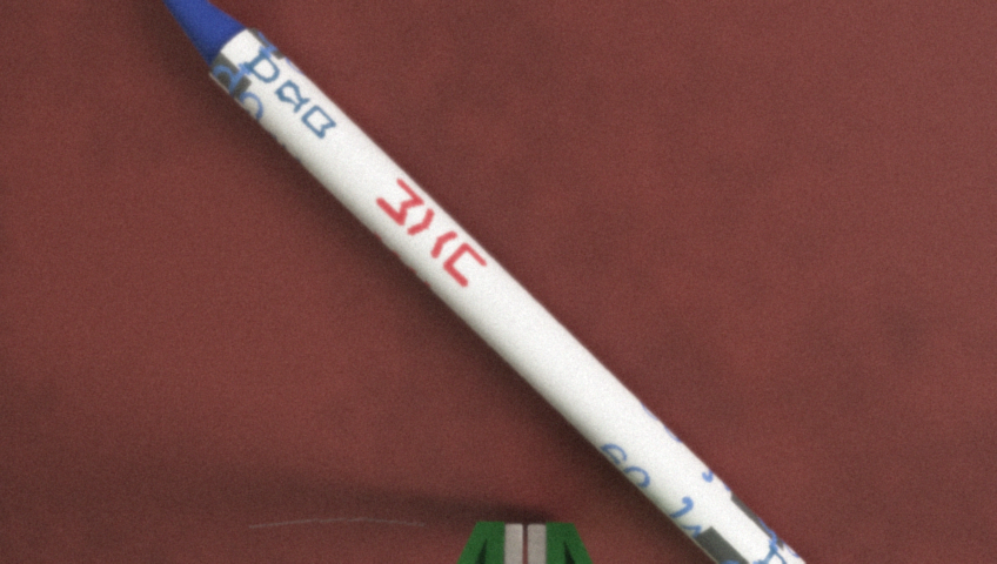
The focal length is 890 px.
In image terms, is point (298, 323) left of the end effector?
Yes

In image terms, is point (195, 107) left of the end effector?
Yes

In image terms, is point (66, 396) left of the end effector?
Yes

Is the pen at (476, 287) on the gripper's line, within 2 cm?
No

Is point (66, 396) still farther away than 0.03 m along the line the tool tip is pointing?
No

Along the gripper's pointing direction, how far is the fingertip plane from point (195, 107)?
Approximately 2.2 cm

